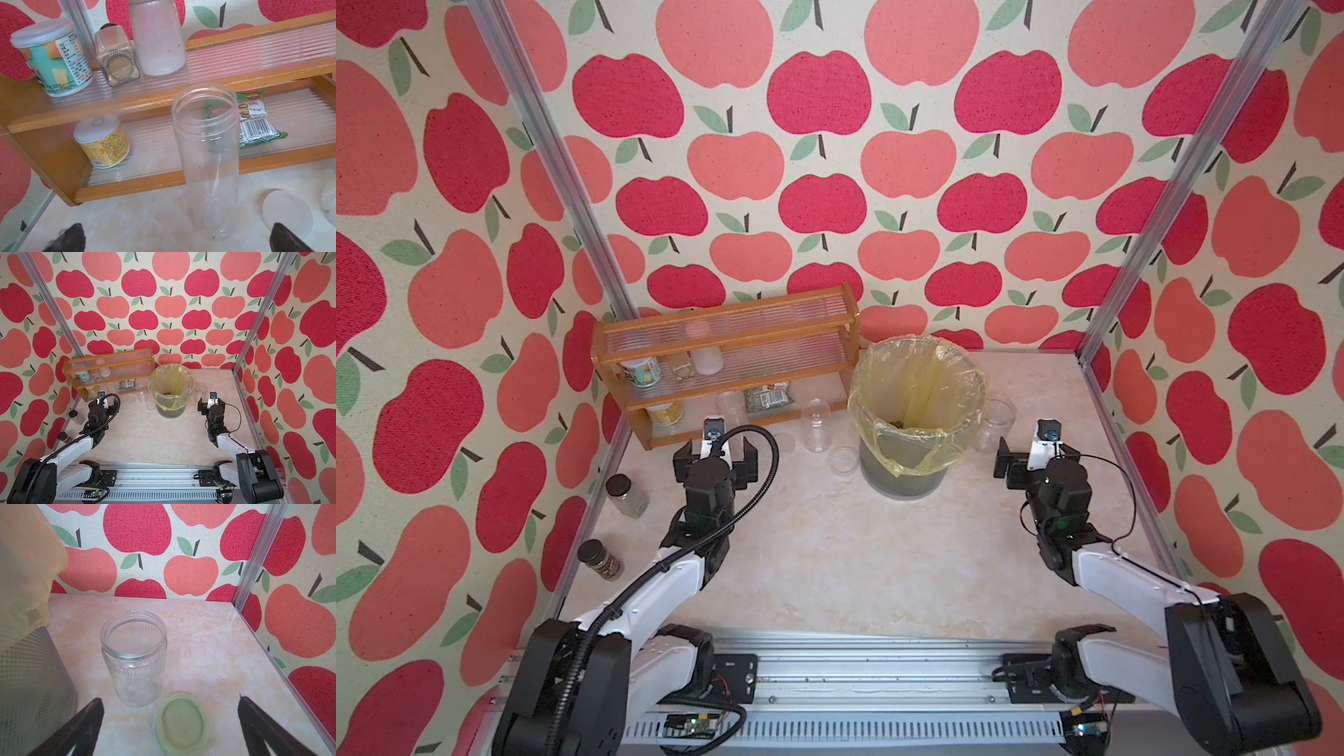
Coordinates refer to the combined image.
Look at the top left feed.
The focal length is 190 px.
<question>Up or down relative to the camera picture to get the arm pointing at the wooden rack located at (116, 107)?</question>
<answer>Up</answer>
<question>How far is the frosted lid located at (288, 213) from my fingertips?</question>
<answer>21.2 centimeters</answer>
<question>Distance between end-effector fingertips and the tall narrow jar located at (205, 161)?</question>
<answer>6.5 centimeters</answer>
<question>fingertips—the green printed packet located at (257, 123) distance?</question>
<answer>25.0 centimeters</answer>
<question>Teleop check — nudging the hand 20 centimeters forward, would it still be short of the wooden rack located at (116, 107)?</question>
<answer>Nope</answer>
